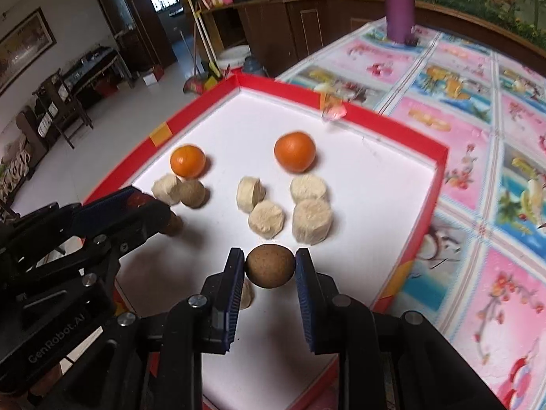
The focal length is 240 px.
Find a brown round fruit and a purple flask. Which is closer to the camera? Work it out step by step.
Brown round fruit: pixel (268, 262), depth ≈ 10.7 cm
Purple flask: pixel (401, 26), depth ≈ 32.5 cm
Compare the depths: 10.7 < 32.5
Answer: brown round fruit
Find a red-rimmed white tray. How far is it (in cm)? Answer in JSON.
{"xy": [382, 170], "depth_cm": 18.3}
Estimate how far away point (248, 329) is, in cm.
13.1
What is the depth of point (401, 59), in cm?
30.6
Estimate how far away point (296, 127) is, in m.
0.231
